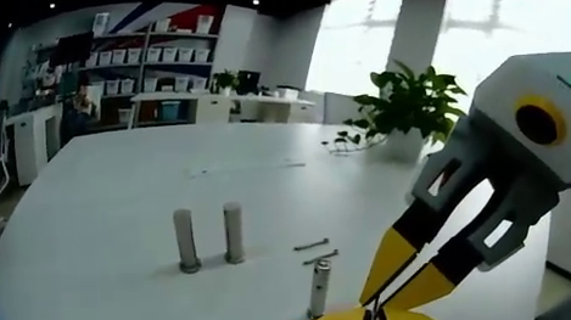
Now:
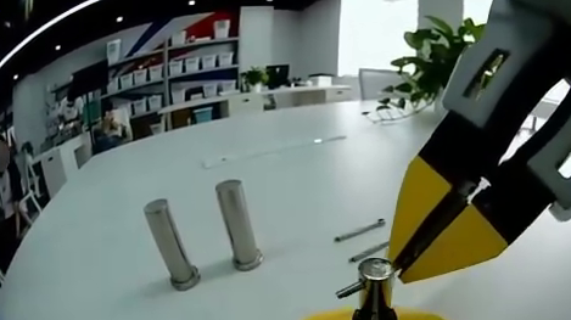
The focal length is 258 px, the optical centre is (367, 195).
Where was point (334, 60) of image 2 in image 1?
[303, 74]
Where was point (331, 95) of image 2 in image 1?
[295, 110]
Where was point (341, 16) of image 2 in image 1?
[319, 32]
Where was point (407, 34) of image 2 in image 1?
[373, 74]
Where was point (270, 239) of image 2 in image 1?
[250, 243]
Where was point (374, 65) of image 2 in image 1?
[340, 89]
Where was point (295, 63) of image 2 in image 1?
[266, 72]
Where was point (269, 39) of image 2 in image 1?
[247, 43]
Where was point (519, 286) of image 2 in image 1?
hidden
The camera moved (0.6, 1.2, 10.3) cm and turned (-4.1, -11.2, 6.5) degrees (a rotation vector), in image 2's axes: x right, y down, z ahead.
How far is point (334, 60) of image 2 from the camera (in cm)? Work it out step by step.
Match in image 1: (303, 74)
Lens distortion: too large to triangulate
Estimated depth ≈ 398.2 cm
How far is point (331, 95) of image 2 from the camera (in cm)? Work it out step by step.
Match in image 1: (295, 110)
Lens distortion: too large to triangulate
Estimated depth ≈ 290.5 cm
